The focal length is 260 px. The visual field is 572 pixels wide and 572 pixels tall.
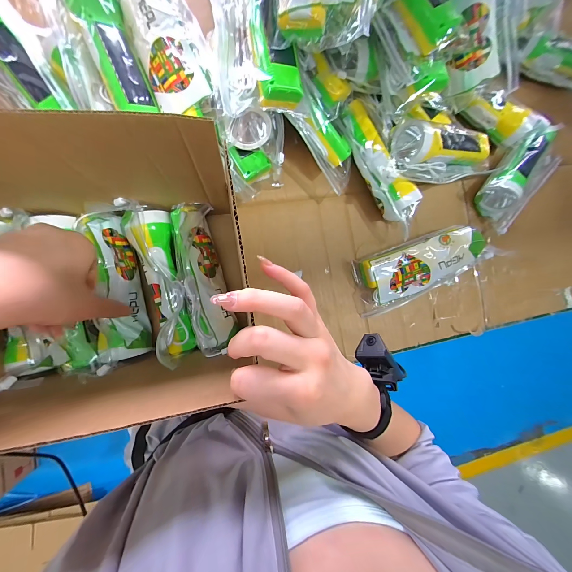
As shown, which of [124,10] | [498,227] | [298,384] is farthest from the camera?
[498,227]

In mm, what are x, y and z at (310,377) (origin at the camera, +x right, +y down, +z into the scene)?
(15, 57, 159)

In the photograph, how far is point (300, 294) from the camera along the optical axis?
18.8cm

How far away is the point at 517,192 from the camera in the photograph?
0.369 metres

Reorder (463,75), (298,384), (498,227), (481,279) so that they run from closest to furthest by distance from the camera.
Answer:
(298,384) < (463,75) < (498,227) < (481,279)

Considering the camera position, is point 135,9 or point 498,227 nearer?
point 135,9

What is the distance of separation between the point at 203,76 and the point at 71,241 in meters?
0.210

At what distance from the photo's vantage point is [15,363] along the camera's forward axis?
0.260m

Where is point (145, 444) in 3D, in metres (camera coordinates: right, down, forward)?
(-0.217, 0.245, 0.393)

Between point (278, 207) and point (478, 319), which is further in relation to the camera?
point (478, 319)

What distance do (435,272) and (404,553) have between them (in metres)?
0.315

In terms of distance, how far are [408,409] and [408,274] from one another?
200.6 centimetres

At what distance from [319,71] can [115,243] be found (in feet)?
1.035

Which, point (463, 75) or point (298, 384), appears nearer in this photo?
point (298, 384)

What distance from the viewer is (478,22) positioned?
0.278 metres

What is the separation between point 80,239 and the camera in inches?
8.39

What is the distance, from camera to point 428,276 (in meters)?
0.375

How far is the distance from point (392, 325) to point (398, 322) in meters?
0.012

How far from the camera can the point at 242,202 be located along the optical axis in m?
0.351

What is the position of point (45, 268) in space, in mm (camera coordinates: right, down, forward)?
(-162, -12, 172)

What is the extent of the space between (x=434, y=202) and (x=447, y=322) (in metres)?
0.199

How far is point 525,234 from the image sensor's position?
1.533 ft

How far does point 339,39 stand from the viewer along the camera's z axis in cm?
22.3
